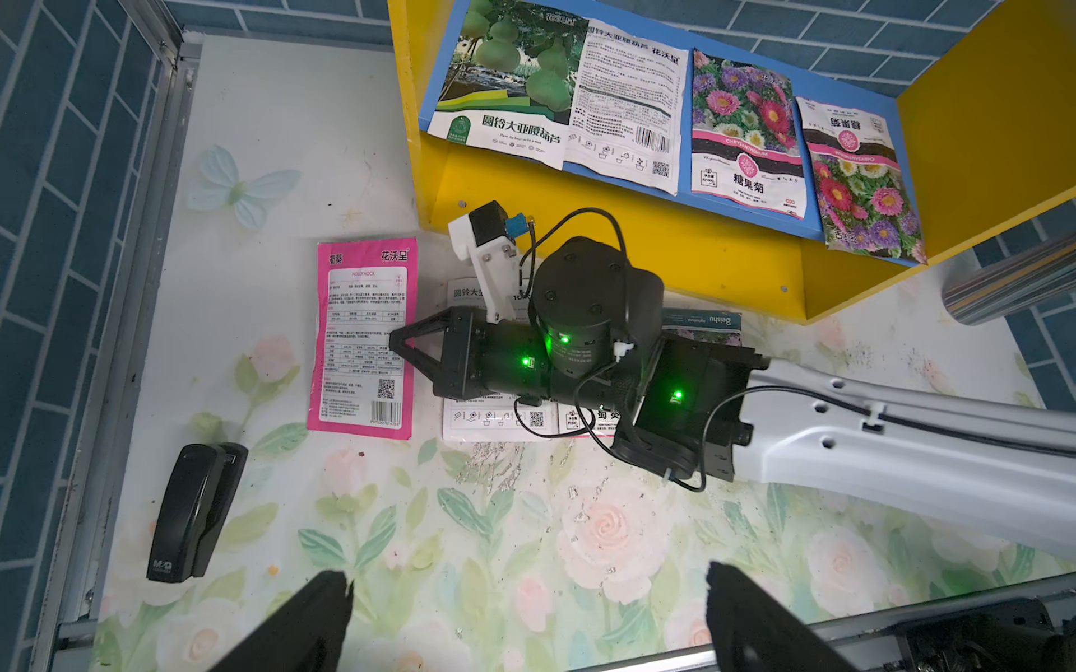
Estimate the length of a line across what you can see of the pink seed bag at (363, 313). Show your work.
Actual size: about 18.6 cm
Edges: (359, 434), (366, 241)
Size in pixels = sqrt((366 - 359)^2 + (434 - 241)^2) = 193 px
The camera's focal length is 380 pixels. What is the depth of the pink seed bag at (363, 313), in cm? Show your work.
Depth = focal length * actual size / size in pixels = 380 * 18.6 / 193 = 36.6 cm
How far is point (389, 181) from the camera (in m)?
0.46
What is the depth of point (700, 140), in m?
0.35
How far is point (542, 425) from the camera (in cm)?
39.8
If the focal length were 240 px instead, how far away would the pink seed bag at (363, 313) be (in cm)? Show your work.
Depth = focal length * actual size / size in pixels = 240 * 18.6 / 193 = 23.1 cm
